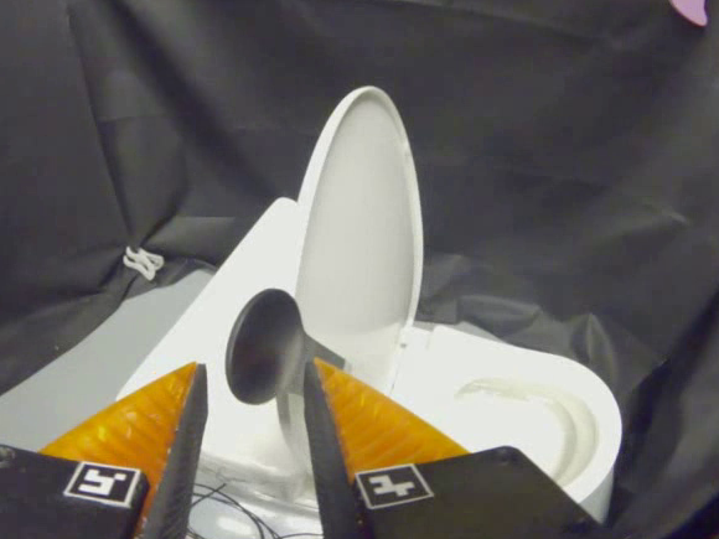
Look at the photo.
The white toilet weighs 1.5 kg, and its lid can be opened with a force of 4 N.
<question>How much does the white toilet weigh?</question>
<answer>The white toilet weighs 1.5 kg.</answer>
<question>What is the depth value of point x=39, y=20?</question>
<answer>54.8 centimetres</answer>
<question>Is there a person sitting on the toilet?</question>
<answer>No, nobody is there.</answer>
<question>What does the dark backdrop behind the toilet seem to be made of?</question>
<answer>It seems to be made of black fabric or a similar thin sheet.</answer>
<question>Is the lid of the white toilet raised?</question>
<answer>Yes, the lid is standing up.</answer>
<question>From where the camera is, is point x=549, y=227 the more distant one compared to the white toilet near x=528, y=418? (Y/N)</question>
<answer>Y</answer>
